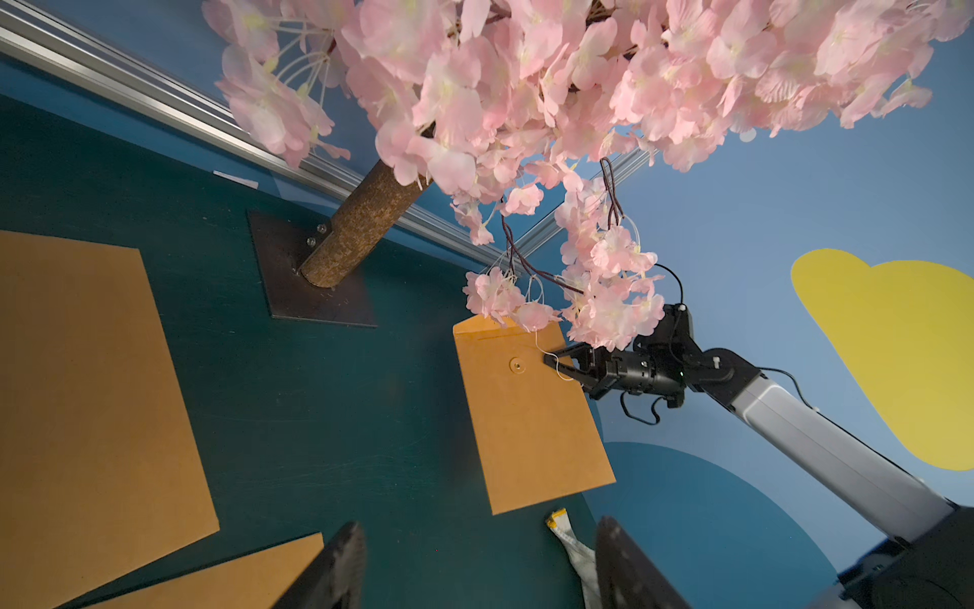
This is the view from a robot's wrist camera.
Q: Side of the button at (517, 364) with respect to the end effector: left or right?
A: right
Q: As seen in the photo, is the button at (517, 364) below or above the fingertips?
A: above
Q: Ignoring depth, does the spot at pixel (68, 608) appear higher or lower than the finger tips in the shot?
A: lower
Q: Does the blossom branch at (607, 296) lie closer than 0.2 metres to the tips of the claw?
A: no
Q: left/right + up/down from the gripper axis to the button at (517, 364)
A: right by 0.053 metres and down by 0.177 metres
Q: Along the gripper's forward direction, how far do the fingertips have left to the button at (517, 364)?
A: 0.358 metres
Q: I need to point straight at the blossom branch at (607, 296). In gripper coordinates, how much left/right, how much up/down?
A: right by 0.112 metres and down by 0.022 metres
